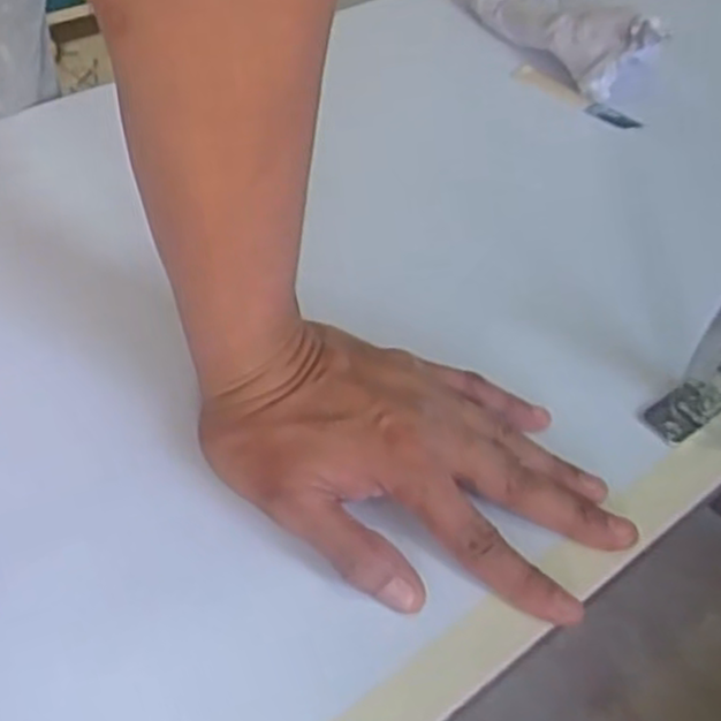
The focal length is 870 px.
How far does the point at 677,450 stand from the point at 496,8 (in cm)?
40.1

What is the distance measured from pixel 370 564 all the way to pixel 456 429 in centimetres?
7.1

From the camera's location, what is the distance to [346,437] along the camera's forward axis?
14.11 inches

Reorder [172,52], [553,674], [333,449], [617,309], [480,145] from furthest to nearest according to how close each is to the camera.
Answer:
[553,674] → [480,145] → [617,309] → [333,449] → [172,52]

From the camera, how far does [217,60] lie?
0.263 meters

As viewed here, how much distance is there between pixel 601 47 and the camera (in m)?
0.609

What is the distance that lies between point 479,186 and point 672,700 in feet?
1.807

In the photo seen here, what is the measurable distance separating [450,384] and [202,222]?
5.92 inches

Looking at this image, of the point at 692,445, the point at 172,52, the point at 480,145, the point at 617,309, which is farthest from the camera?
the point at 480,145

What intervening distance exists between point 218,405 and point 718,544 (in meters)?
0.803

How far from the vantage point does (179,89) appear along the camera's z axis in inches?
10.71

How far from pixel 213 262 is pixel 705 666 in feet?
2.520

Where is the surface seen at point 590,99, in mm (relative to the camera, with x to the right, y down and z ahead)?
(160, -185, 628)

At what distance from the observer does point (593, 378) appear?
472mm

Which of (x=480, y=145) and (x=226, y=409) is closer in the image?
(x=226, y=409)

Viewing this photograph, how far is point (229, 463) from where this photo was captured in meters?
0.366

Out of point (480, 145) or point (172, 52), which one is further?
point (480, 145)

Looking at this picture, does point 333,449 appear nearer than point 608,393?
Yes

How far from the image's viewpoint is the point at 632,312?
49.6cm

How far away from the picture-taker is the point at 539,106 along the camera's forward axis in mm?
636

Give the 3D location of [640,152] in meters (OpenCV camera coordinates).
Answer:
(0.190, -0.144, 0.615)

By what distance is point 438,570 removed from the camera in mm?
368

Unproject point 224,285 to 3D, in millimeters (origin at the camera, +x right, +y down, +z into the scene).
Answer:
(-53, -29, 331)
